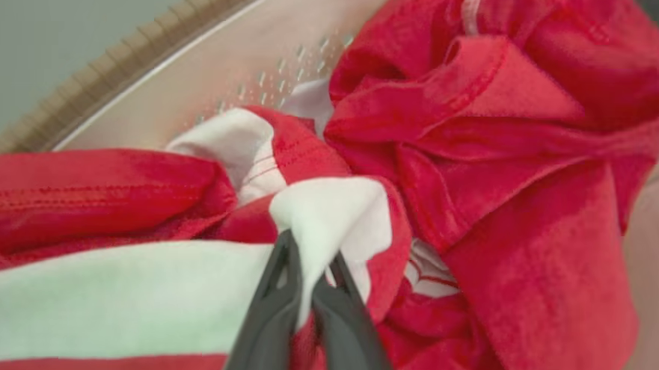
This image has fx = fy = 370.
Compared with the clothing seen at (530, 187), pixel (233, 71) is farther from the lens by 3 cm.
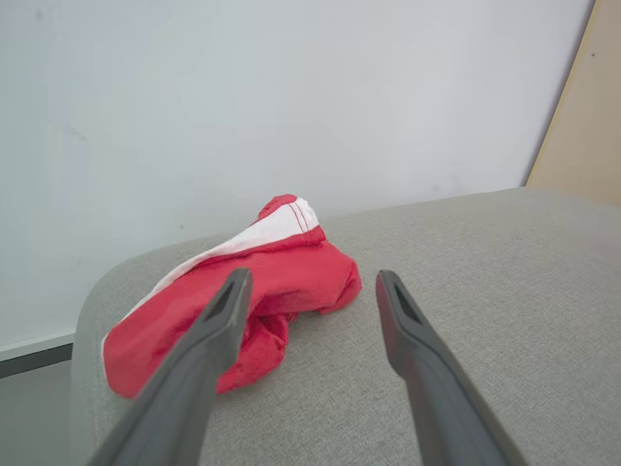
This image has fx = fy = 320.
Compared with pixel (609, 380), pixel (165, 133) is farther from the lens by 34 cm.
